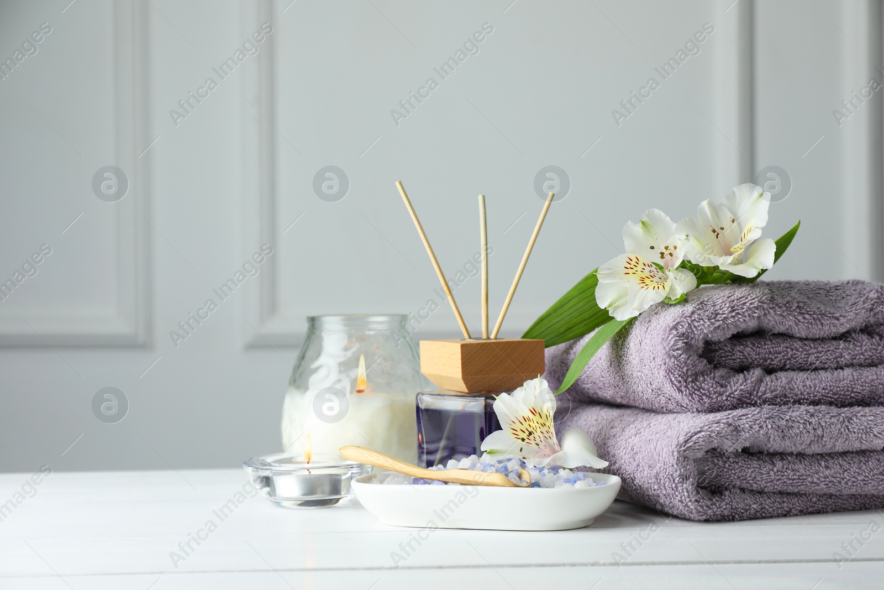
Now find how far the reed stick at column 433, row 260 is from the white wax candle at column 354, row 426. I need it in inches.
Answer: It comes to 5.0 in.
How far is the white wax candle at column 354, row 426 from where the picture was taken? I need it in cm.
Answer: That's 65.7 cm.
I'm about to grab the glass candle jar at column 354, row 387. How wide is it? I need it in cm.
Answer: Around 9.2 cm, I'd say.
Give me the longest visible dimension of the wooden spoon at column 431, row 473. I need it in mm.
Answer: I'd guess 114 mm.
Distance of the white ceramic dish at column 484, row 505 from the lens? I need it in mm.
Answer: Looks like 548 mm.
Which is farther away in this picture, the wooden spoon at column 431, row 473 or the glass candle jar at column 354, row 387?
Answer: the glass candle jar
